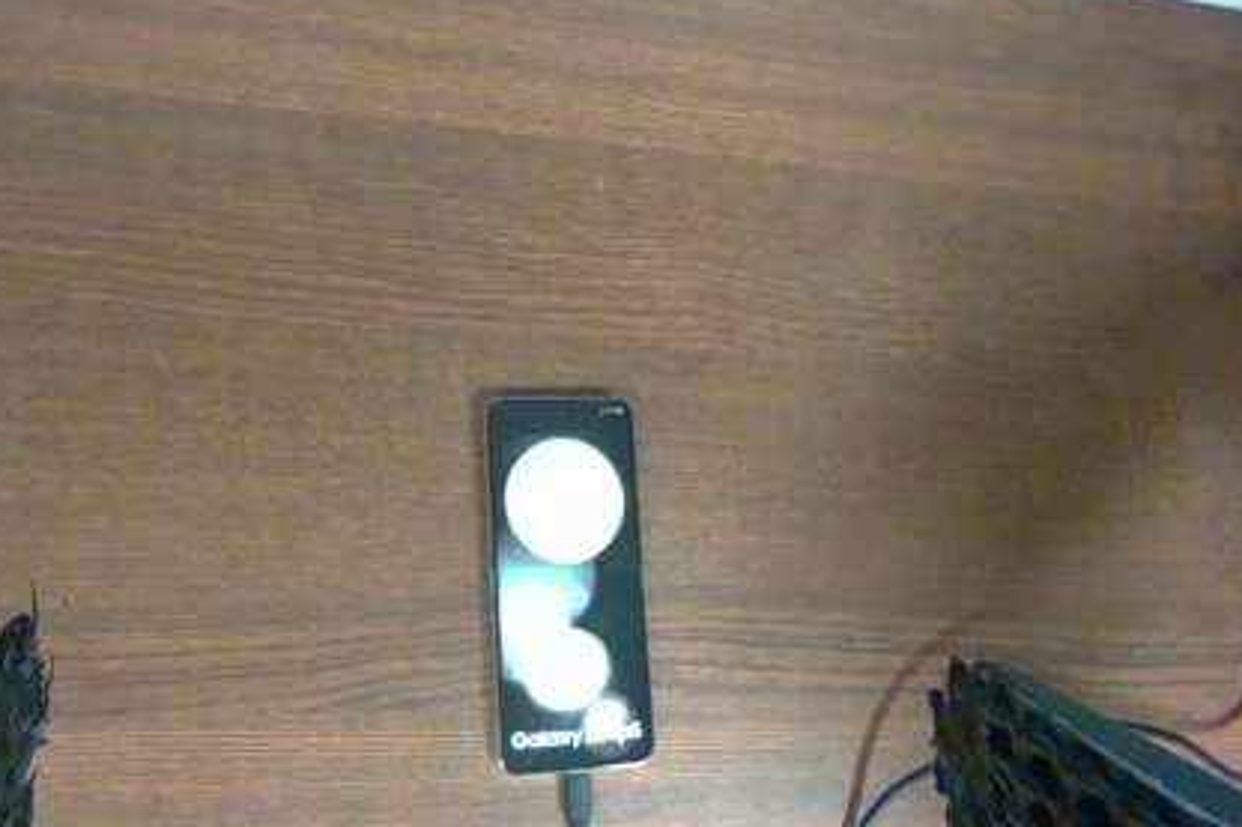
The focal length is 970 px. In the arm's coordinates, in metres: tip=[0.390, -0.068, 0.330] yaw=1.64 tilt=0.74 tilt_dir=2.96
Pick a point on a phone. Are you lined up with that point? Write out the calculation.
Phone: at (562, 497)
Spot straight below the gripper: (328, 636)
Gap right in the image: about 0.103 m
Gap up in the image: about 0.063 m
Image right, in the arm's axes = (cos(yaw), sin(yaw)) = (cos(1.64), sin(1.64)) = (-0.069, 0.998)
Image up, in the arm's axes = (-sin(yaw), cos(yaw)) = (-0.998, -0.069)
Move = gap right * image right + gap up * image up = 0.103 * (-0.069, 0.998) + 0.063 * (-0.998, -0.069) = (-0.070, 0.098) m
Target = tip + move = (0.390, -0.068) + (-0.070, 0.098) = (0.320, 0.030) m
Distance to move = sqrt((-0.070)^2 + 0.098^2) = 0.120 m
Lined up (within 0.02 m)? 0.120 >= 0.02, so no
